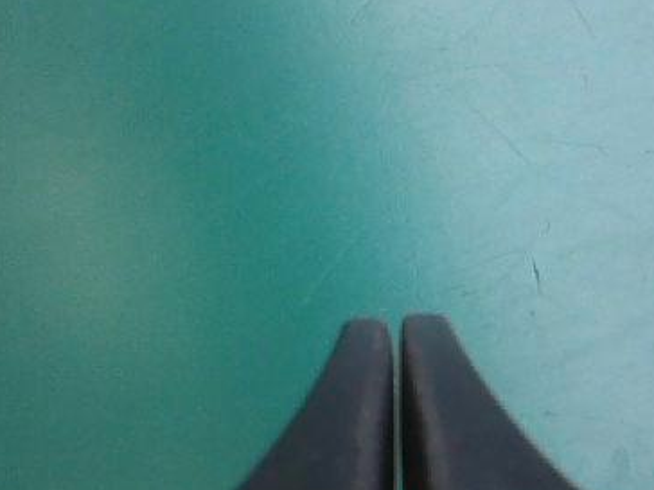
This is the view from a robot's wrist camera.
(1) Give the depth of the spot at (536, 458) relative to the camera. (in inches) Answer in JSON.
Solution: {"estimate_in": 3.3}
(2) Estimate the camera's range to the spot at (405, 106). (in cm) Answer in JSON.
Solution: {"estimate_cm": 30.0}
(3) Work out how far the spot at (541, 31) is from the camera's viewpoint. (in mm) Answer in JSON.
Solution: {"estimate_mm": 297}
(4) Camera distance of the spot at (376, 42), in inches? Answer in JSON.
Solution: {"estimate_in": 12.3}
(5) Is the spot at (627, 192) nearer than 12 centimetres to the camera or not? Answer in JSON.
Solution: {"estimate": false}
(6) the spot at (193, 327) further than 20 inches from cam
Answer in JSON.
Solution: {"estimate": false}
